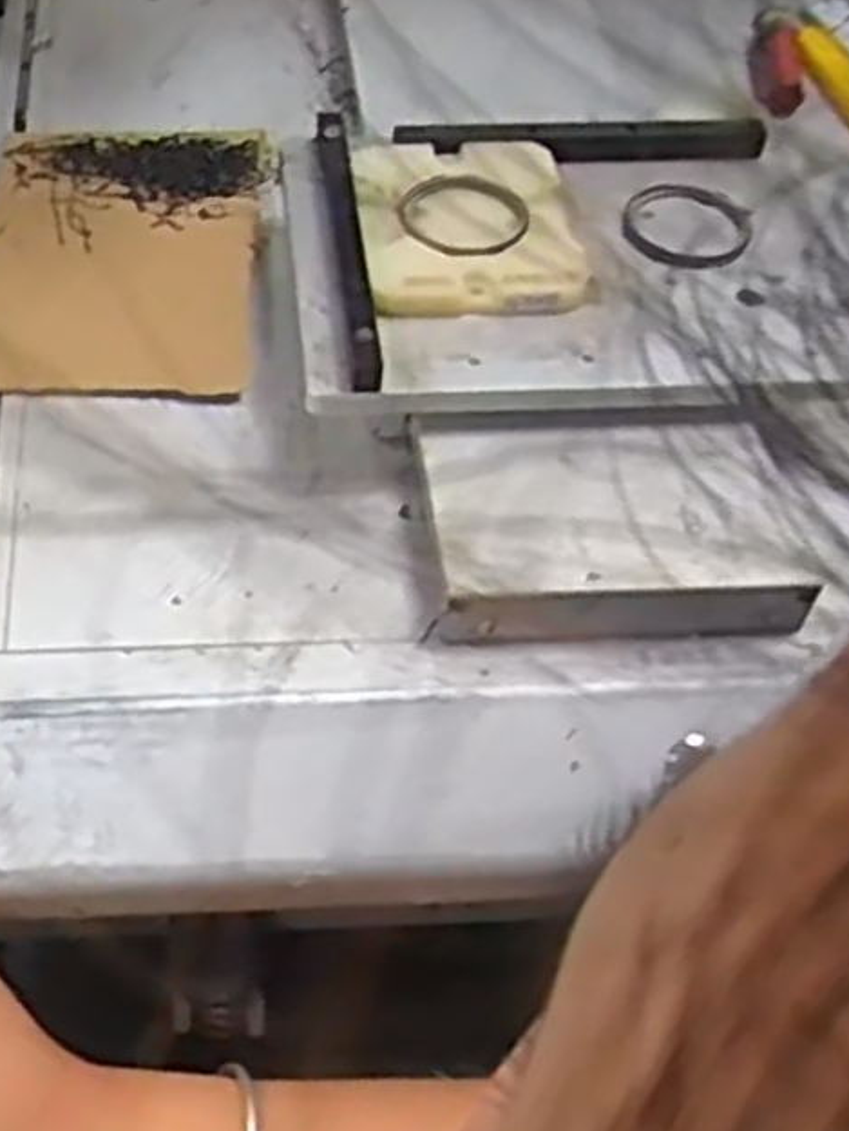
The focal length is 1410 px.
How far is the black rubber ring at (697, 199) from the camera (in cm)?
52.8
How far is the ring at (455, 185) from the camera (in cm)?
50.5
